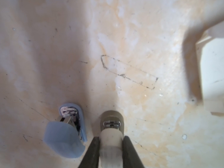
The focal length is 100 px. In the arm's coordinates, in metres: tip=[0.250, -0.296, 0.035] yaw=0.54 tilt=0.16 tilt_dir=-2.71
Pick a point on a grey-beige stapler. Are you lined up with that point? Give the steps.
Grey-beige stapler: pixel (111, 121)
Going straight down, the gripper lands at: (110, 143)
Gap right in the image ~ -0.001 m
Gap up in the image ~ 0.008 m
Image right, in the arm's axes = (cos(yaw), sin(yaw)) = (cos(0.54), sin(0.54)) = (0.858, 0.514)
Image up, in the arm's axes = (-sin(yaw), cos(yaw)) = (-0.514, 0.858)
Move = gap right * image right + gap up * image up = -0.001 * (0.858, 0.514) + 0.008 * (-0.514, 0.858) = (-0.005, 0.006) m
Target = tip + move = (0.250, -0.296) + (-0.005, 0.006) = (0.245, -0.290) m
Distance to move = sqrt((-0.005)**2 + 0.006**2) = 0.008 m
Lined up (within 0.02 m)? 0.008 < 0.02, so yes
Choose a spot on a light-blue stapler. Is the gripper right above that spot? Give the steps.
Light-blue stapler: pixel (62, 136)
Going straight down, the gripper lands at: (110, 143)
Gap right in the image ~ -0.042 m
Gap up in the image ~ 0.010 m
Image right, in the arm's axes = (cos(yaw), sin(yaw)) = (cos(0.54), sin(0.54)) = (0.858, 0.514)
Image up, in the arm's axes = (-sin(yaw), cos(yaw)) = (-0.514, 0.858)
Move = gap right * image right + gap up * image up = -0.042 * (0.858, 0.514) + 0.010 * (-0.514, 0.858) = (-0.041, -0.013) m
Target = tip + move = (0.250, -0.296) + (-0.041, -0.013) = (0.209, -0.309) m
Distance to move = sqrt((-0.041)**2 + (-0.013)**2) = 0.043 m
Lined up (within 0.02 m)? 0.043 >= 0.02, so no
